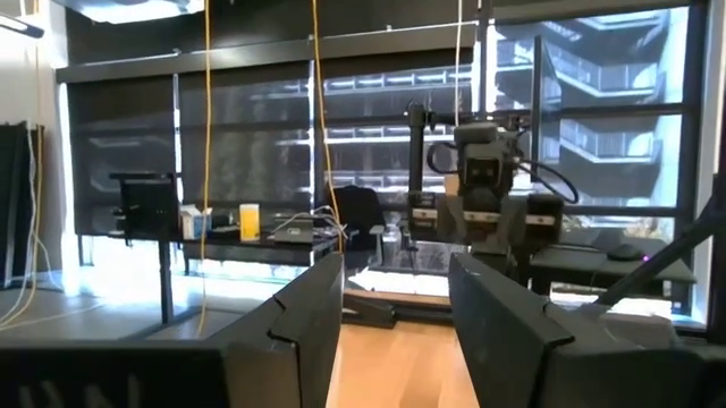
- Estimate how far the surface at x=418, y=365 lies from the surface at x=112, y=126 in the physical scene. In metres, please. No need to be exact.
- 4.3 m
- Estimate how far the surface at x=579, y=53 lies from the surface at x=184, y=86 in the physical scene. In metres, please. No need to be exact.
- 3.5 m
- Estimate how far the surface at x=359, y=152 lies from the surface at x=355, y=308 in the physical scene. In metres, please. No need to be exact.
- 2.5 m
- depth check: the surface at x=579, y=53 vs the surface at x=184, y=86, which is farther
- the surface at x=184, y=86
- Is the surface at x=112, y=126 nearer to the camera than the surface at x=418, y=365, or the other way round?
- the surface at x=418, y=365
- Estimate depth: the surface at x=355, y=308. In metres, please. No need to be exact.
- 0.7 m
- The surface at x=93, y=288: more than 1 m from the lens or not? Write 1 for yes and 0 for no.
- 1
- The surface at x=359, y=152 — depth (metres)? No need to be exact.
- 3.2 m
